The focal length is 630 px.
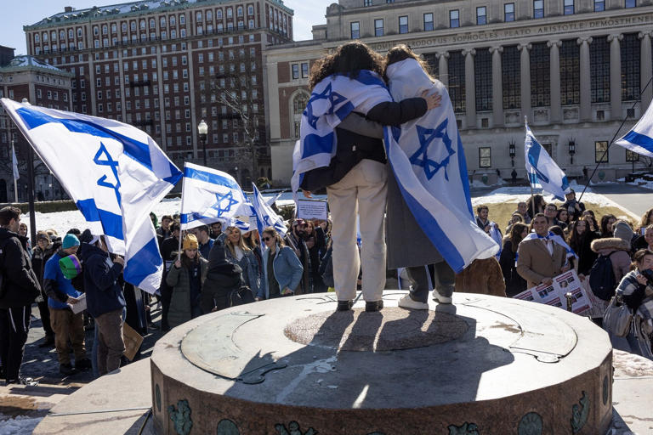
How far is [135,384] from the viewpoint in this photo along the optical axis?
15.7ft

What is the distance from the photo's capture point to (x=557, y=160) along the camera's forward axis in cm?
6162

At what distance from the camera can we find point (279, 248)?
30.2ft

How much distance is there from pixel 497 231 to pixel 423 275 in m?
7.52

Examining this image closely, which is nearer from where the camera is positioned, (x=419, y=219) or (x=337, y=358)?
(x=337, y=358)

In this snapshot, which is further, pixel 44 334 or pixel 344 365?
pixel 44 334

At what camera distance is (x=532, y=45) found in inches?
2475

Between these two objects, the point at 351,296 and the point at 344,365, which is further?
the point at 351,296

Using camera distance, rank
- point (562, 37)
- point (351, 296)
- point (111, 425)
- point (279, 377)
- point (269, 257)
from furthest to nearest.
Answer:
1. point (562, 37)
2. point (269, 257)
3. point (351, 296)
4. point (111, 425)
5. point (279, 377)

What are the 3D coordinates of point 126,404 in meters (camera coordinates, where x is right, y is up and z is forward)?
(-1.38, -1.29, 4.34)

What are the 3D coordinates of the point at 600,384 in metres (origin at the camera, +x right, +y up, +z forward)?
(1.49, -0.91, 3.43)

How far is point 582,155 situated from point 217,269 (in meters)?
59.7

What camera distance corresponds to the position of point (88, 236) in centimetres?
698

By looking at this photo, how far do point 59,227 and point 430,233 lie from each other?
3190cm

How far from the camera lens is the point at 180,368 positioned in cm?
365

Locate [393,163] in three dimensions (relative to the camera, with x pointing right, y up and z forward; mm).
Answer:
(482, 390, 4562)

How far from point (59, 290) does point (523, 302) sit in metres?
6.06

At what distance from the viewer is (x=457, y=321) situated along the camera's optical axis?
451 centimetres

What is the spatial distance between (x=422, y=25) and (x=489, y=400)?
2593 inches

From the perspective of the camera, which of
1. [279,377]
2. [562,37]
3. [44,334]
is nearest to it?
[279,377]

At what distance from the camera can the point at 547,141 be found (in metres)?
62.3

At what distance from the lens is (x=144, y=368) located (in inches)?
207

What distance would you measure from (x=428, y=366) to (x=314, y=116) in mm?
2129
